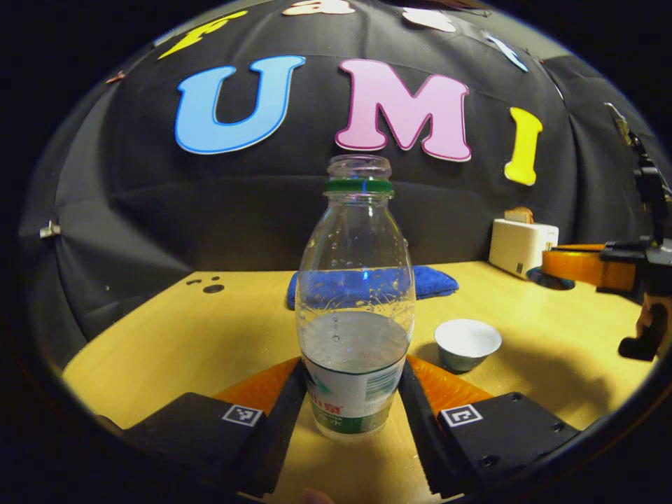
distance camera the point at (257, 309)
Close to 0.373 metres.
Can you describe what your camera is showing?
A gripper with orange and black fingers is around a clear, partly filled plastic bottle on a light wooden table, with a small white cup, a blue cloth and a toaster nearby and colourful letters on a black backdrop behind.
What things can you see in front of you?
I can see a clear plastic bottle, a small white cup, a blue cloth, a white toaster, a table, colourful letters on a black backdrop, and some gripper parts.
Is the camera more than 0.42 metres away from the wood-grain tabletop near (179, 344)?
no
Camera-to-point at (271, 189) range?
That's 0.452 metres.
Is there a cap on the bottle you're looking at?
No, the bottle's top is open, with just a green ring around its neck.
